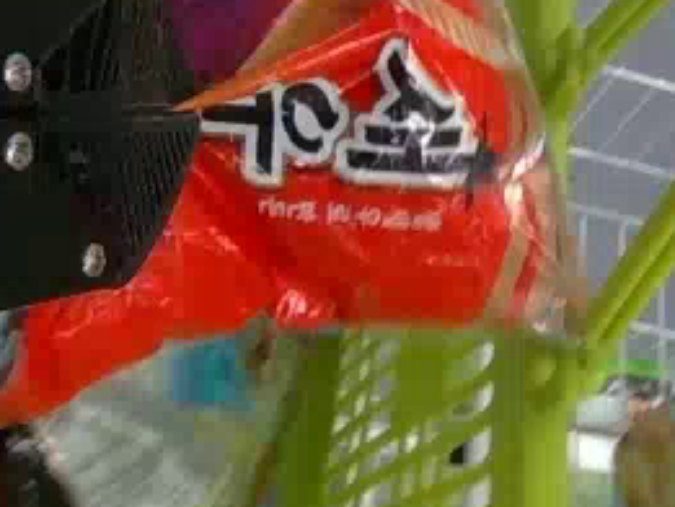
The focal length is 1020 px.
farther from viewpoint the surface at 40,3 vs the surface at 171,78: The surface at 171,78.
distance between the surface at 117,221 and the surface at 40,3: 3.7 centimetres.
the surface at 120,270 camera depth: 16.5 centimetres.
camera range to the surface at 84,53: 15.4 centimetres.
